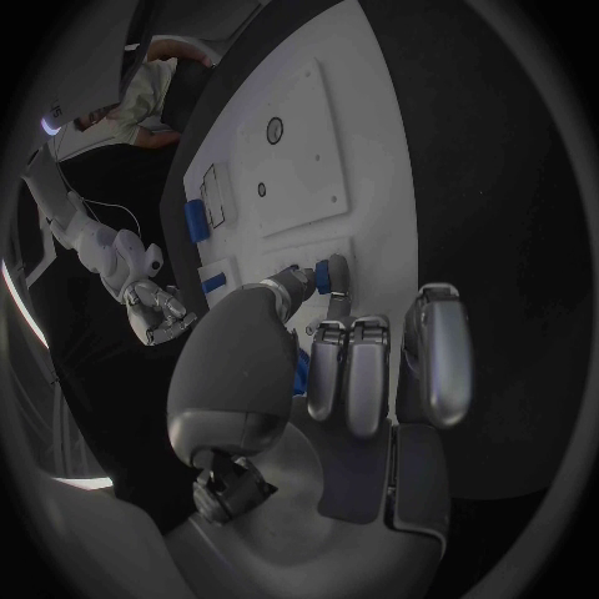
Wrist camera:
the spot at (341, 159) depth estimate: 11 cm
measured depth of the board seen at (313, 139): 11 cm
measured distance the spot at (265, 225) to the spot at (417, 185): 15 cm
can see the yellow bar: no
